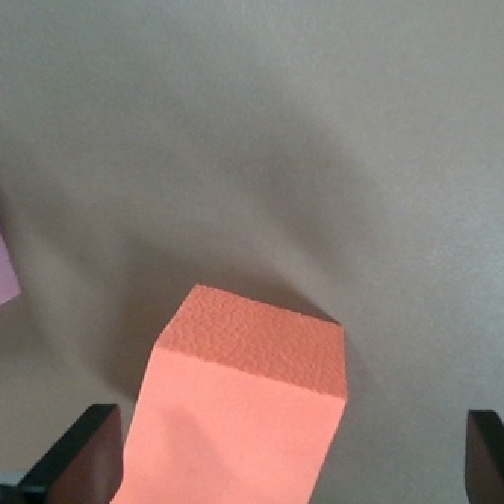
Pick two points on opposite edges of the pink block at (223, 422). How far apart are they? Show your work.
Real size ≈ 5.8 cm
Edge pixels: (139, 398), (326, 451)
Size in pixels = √((326 − 139)² + (451 − 398)²) = 194 px
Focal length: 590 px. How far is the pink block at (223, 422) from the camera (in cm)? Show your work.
Distance = focal length × real size ÷ size in pixels = 590 × 5.8 ÷ 194 = 17.6 cm
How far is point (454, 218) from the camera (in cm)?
22.5
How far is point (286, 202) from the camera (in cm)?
22.3
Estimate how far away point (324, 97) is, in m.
0.22
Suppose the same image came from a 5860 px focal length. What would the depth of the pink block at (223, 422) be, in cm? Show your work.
Distance = focal length × real size ÷ size in pixels = 5860 × 5.8 ÷ 194 = 175.2 cm
